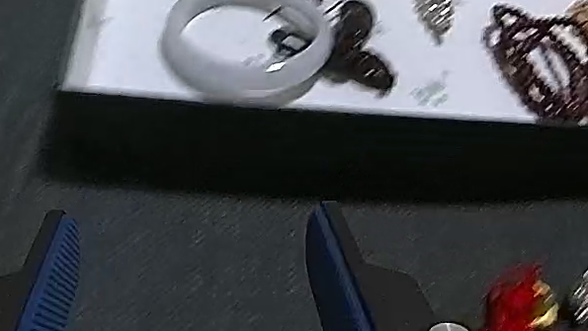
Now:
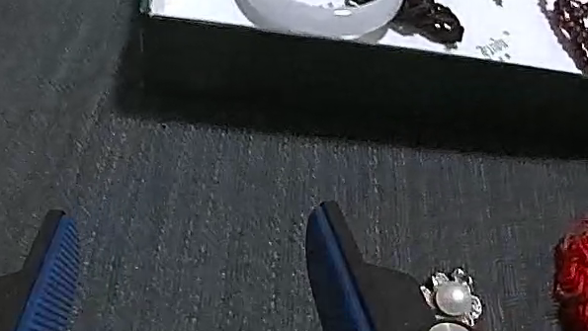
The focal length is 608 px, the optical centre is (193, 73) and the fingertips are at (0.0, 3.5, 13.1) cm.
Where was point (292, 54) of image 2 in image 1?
[212, 116]
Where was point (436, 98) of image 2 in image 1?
[361, 152]
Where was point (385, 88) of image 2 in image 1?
[309, 144]
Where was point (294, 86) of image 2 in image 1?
[211, 149]
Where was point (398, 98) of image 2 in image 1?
[323, 153]
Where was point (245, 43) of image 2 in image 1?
[162, 110]
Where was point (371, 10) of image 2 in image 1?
[297, 63]
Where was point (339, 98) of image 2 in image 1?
[259, 157]
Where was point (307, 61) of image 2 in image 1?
[228, 122]
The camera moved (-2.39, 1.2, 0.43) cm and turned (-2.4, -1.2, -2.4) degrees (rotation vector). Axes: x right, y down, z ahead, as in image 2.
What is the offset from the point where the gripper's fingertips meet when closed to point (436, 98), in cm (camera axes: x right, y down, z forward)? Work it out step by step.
In image 1: (361, 152)
Lens distortion: too large to triangulate
Depth ≈ 19.3 cm
Right of the camera ≈ 8.2 cm
Down from the camera ≈ 0.8 cm
From the fingertips = (right, down, depth) - fingertips = (8.2, 0.8, 19.3) - (0.0, 3.5, 13.1) = (8.2, -2.7, 6.2) cm
Between the fingers? no
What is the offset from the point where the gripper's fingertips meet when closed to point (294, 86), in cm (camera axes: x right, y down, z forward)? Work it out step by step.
In image 1: (211, 149)
Lens distortion: small
With the camera's turn undone = (211, 149) rotated by (2.4, 1.2, 2.4) degrees = (221, 124)
Parallax in x = 221 - 294 = -73 px
Pixels from centre = 221 - 193 = 28 px
Depth = (focal length · move right - pixels from centre · move ahead) / parallax = (608 · (-2.39) - 28 · 0.43) / (-73) = (-1453.12 - 12.04) / (-73) = -1465.16 / (-73) = 20.1 cm
Right of the camera = (x - centre x) · depth / focal length = (294 - 193) · 20.1 / 608 = 3.3 cm
Down from the camera = (y - centre y) · depth / focal length = (86 - 73) · 20.1 / 608 = 0.4 cm
From the fingertips = (right, down, depth) - fingertips = (3.3, 0.4, 20.1) - (0.0, 3.5, 13.1) = (3.3, -3.1, 7.0) cm
Between the fingers? no
